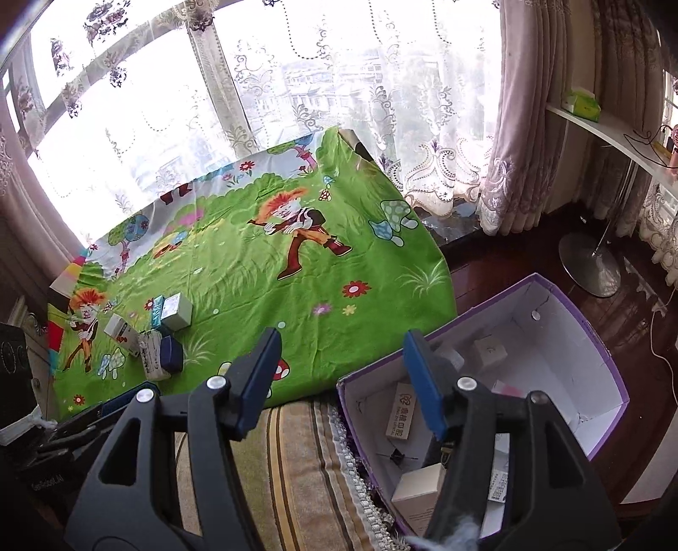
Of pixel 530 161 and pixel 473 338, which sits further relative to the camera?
pixel 530 161

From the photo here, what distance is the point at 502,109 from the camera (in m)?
0.672

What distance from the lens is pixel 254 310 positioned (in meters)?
0.350

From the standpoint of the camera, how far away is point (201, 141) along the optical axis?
63.5 centimetres

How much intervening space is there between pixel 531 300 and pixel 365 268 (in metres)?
0.257

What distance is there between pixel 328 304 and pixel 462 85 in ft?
2.738

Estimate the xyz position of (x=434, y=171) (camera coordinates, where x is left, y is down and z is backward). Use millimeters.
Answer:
(-357, -357, -927)

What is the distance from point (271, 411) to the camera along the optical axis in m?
0.242

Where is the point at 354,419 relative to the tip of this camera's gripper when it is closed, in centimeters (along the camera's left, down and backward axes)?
(-1.0, 12.6, -10.8)

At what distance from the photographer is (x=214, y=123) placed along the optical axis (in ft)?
2.055

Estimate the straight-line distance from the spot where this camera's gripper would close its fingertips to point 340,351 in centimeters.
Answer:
16.9

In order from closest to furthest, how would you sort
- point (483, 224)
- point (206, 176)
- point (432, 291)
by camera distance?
1. point (432, 291)
2. point (206, 176)
3. point (483, 224)

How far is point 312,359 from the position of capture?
285 mm

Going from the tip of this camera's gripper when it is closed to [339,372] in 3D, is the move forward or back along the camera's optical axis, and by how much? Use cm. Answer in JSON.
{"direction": "forward", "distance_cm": 14.0}

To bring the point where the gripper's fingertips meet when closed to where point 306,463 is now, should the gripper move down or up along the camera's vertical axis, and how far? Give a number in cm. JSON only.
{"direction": "down", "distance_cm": 13.3}

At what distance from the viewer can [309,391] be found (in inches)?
10.48

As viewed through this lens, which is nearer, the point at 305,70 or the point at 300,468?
the point at 300,468

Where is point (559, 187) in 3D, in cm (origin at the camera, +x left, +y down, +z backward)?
(-110.5, -38.8, -95.1)

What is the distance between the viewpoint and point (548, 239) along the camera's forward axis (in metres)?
1.026

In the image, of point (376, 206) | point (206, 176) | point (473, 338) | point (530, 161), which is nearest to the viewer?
point (473, 338)

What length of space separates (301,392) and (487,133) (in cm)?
106.7

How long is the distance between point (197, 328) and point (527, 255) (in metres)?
1.282

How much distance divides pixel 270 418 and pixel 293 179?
0.512 metres

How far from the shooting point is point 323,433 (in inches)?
8.46

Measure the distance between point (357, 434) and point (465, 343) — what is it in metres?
0.209

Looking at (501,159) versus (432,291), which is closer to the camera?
(432,291)

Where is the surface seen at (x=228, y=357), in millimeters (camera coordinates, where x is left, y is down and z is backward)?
(152, 123, -305)
